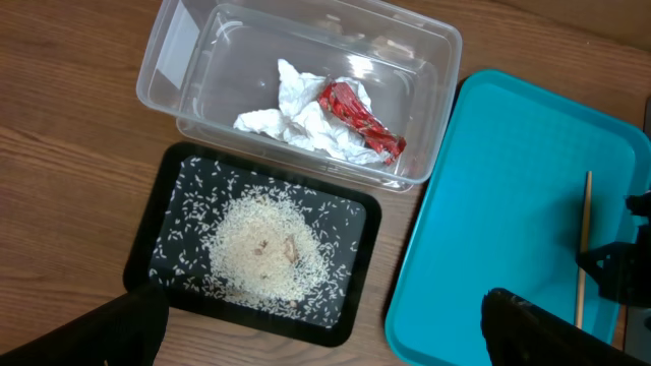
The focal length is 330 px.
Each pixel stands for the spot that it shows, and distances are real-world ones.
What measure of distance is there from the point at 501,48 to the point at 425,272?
347 mm

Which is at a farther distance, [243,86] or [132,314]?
[243,86]

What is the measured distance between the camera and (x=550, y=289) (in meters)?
0.454

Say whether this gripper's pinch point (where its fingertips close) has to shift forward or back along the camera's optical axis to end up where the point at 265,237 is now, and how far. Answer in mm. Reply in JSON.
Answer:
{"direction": "forward", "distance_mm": 327}

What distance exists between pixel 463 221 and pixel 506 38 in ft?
0.925

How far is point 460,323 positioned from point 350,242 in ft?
0.605

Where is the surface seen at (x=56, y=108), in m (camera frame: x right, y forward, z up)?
(-0.346, 0.419, 0.097)

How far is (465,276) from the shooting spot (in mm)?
446

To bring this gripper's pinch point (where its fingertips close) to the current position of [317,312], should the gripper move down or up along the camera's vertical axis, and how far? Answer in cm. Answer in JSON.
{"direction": "down", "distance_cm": 13.1}

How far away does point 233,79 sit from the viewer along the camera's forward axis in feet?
1.438

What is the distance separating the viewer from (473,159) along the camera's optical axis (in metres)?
0.462

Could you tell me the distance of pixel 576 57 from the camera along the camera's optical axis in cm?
49.5

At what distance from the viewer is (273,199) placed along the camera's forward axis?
0.429 m

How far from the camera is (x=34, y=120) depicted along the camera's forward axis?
415 mm

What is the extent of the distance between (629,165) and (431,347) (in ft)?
1.297

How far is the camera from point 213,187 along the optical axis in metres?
0.423

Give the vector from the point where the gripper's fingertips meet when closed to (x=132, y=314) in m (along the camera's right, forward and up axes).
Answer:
(-0.045, -0.017, 0.002)

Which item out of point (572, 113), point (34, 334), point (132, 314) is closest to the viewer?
point (132, 314)

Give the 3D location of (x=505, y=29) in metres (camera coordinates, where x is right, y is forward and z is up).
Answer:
(0.266, 0.488, 0.230)

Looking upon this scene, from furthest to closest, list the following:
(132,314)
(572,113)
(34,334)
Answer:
(572,113) → (34,334) → (132,314)

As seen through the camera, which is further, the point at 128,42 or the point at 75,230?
the point at 128,42

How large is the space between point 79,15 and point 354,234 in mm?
464

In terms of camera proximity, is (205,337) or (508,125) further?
(508,125)

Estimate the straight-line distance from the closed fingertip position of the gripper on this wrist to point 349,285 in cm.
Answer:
34.8

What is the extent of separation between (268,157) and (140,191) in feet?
0.546

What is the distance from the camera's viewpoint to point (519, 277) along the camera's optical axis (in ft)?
1.483

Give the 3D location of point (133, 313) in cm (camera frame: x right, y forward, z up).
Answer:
(-4.6, 7.9, -3.1)
